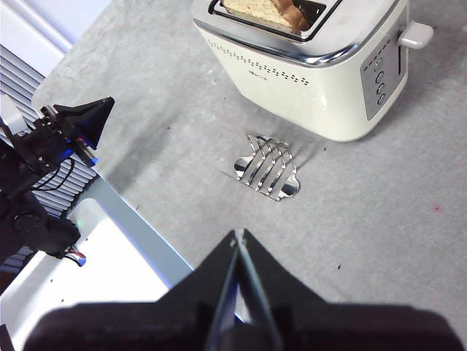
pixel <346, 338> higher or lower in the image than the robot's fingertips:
lower
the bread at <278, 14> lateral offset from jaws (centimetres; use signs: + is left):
-3.9
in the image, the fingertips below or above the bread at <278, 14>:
below
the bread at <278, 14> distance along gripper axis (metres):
0.268
